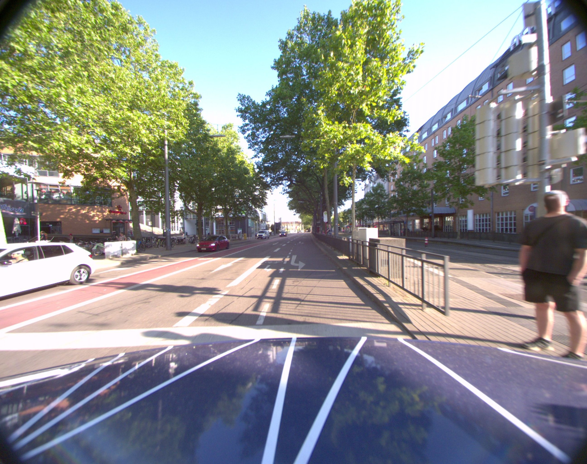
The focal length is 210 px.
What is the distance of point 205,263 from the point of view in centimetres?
1166

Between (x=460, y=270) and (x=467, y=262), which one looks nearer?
(x=460, y=270)

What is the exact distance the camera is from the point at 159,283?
7.12 meters

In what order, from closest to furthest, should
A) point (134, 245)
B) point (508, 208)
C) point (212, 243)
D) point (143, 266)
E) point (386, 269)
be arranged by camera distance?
point (386, 269) < point (143, 266) < point (134, 245) < point (212, 243) < point (508, 208)

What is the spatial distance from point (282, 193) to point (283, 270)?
81.4ft

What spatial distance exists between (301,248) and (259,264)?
25.0 ft

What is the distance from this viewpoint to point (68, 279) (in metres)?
6.49

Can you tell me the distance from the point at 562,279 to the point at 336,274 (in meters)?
5.58

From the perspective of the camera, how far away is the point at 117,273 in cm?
943

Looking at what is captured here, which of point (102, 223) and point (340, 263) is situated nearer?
point (340, 263)

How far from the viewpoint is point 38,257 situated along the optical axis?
19.3ft

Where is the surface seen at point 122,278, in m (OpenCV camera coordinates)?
(-6.89, 1.78, 8.25)

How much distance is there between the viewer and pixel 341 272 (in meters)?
7.44

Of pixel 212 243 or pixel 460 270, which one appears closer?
pixel 460 270

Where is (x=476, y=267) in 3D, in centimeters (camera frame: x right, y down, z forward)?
(760, 137, 861)

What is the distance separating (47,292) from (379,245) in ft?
33.9

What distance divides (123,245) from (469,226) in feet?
156

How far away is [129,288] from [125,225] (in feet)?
146

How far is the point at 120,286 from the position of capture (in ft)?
23.1

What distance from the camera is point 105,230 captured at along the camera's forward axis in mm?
37152

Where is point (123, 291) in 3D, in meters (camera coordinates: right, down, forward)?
(-5.20, 1.75, 6.27)

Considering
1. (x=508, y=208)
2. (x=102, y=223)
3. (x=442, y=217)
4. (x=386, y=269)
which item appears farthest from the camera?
(x=442, y=217)

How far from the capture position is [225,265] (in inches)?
414
